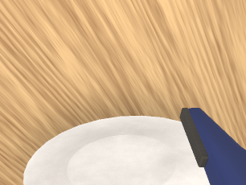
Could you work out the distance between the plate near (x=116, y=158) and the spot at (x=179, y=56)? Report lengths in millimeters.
That's roughly 125 millimeters.
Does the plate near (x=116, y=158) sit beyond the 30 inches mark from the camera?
No.
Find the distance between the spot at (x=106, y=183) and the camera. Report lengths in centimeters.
Around 34.5 centimeters.
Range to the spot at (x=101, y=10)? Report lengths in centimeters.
It's about 21.1 centimeters away.
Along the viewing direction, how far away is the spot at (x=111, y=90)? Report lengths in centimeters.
Looks like 26.1 centimeters.
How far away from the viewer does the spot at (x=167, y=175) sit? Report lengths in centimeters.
Estimated at 34.6 centimeters.
